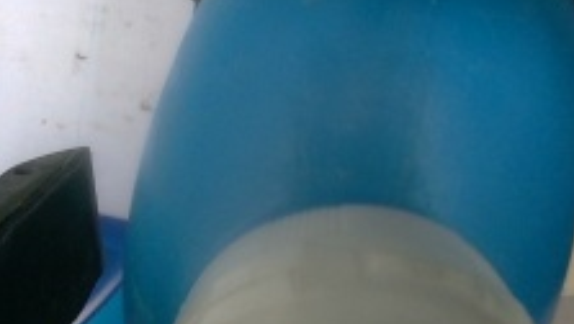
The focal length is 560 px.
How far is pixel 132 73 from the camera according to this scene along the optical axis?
1.162 ft

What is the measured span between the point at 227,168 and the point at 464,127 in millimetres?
32

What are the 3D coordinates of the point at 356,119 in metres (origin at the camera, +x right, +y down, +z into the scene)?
(0.009, -0.005, 0.070)

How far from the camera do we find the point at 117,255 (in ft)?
1.09

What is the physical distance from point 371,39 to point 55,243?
5.6 cm

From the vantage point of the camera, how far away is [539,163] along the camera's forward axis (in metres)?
0.08

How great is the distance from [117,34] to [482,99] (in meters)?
0.31

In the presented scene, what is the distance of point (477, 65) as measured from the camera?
73mm

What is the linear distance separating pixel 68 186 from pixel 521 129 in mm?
68

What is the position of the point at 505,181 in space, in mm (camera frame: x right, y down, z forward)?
(29, 3, 73)

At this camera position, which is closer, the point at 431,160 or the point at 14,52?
the point at 431,160

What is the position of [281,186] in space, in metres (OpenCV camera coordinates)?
(-0.001, 0.003, 0.071)

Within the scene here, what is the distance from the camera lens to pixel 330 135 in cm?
7.1

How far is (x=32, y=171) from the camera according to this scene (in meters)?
0.09

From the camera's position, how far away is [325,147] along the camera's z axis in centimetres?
7.1

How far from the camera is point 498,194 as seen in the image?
0.240 feet

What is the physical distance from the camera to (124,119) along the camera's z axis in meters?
0.36
